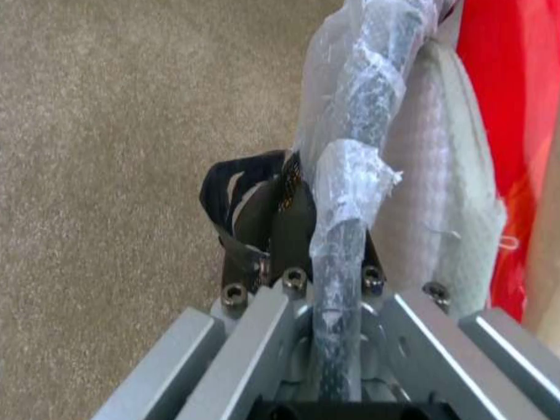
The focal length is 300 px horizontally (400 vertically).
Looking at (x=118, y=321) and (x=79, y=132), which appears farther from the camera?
(x=79, y=132)

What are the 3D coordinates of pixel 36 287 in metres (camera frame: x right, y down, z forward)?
(-0.257, 0.062, 0.318)

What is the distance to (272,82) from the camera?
1.822 feet

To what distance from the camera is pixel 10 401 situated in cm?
28.4

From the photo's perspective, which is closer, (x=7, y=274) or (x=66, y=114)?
(x=7, y=274)

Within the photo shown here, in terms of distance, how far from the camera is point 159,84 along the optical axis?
1.486 ft

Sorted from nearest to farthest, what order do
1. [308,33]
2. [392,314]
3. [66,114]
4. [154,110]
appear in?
[392,314] < [66,114] < [154,110] < [308,33]

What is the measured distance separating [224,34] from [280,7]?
157mm

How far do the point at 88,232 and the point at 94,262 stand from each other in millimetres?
29

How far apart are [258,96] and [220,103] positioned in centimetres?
7.4

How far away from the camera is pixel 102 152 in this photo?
0.388 metres

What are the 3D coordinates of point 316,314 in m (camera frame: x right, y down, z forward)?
(0.011, 0.025, 0.096)

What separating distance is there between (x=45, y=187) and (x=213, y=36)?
0.315 m

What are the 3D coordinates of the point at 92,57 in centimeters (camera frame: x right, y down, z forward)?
(-26.4, -16.1, 42.0)

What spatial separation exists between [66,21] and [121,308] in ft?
1.035

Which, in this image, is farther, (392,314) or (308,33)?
(308,33)

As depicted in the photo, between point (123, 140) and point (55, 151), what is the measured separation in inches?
2.95

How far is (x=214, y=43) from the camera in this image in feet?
1.718

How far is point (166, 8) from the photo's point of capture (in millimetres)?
500

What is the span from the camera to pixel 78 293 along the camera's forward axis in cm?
33.2

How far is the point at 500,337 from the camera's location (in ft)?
0.247

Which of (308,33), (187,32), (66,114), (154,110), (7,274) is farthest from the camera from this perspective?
(308,33)

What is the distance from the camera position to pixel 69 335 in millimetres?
318
